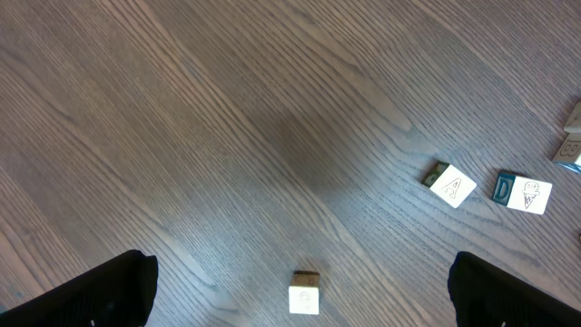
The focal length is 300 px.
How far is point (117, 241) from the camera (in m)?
0.365
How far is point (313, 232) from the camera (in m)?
0.327
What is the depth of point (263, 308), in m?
0.344
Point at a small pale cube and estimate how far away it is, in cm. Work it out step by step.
Pixel: (303, 289)
Opposite edges: (289, 293), (318, 293)
Size in pixels = 318 - 289 = 29 px
Physical size ~ 3.0 cm
Depth = focal length * physical size / size in pixels = 300 * 3.0 / 29 = 31.0 cm
